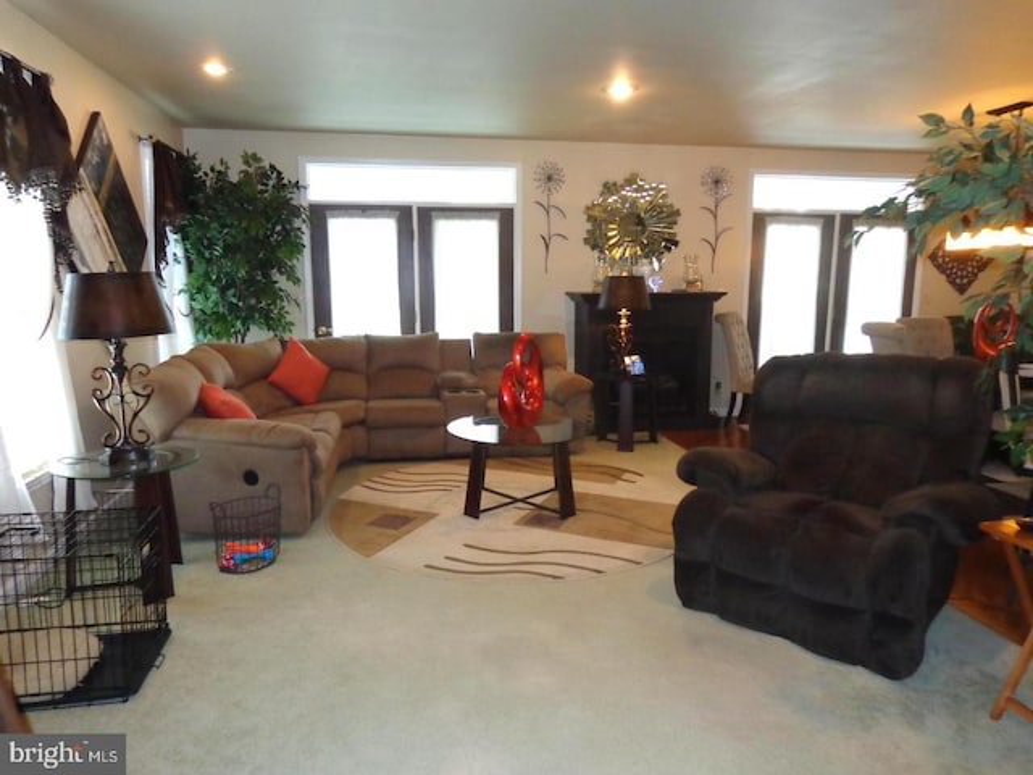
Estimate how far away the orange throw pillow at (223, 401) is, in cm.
376.8
